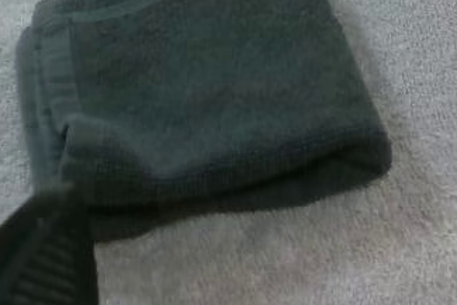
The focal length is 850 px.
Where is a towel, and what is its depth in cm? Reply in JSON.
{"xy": [193, 85], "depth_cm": 39.5}
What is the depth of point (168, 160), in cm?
36.4
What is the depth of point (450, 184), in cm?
36.7
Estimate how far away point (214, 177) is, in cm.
35.9
